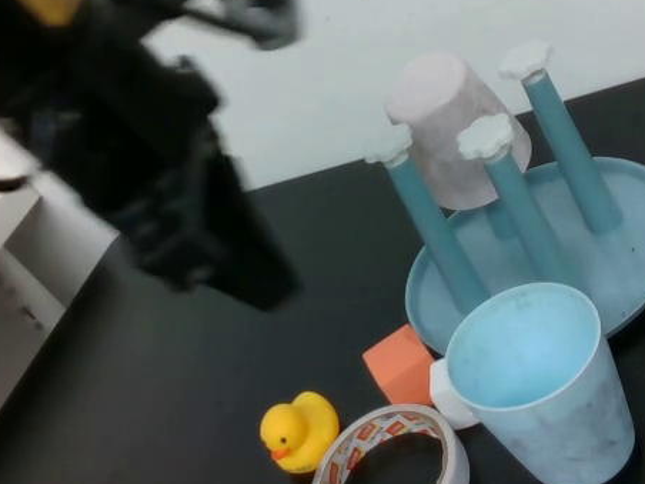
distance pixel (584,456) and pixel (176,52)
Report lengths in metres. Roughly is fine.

It's about 0.53 metres.

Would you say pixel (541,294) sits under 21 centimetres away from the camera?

No

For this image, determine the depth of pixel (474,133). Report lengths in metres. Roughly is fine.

It's roughly 0.43 metres from the lens.

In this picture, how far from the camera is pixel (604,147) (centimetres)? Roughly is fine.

About 59 centimetres.

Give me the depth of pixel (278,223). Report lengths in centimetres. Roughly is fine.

Maybe 74 centimetres.

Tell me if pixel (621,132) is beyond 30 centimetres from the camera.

Yes

